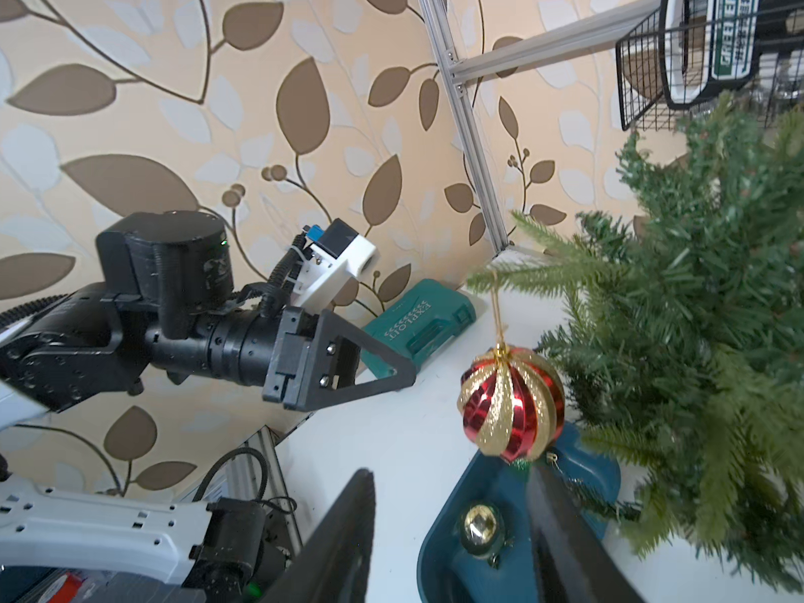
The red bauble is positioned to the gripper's right.
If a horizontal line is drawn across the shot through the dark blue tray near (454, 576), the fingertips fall above it.
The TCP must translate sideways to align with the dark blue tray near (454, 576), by 1.1 cm to the right.
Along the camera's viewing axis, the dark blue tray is 42.1 cm out.
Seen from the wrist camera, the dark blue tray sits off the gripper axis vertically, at 39.3 cm down.
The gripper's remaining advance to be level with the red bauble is 11.3 cm.
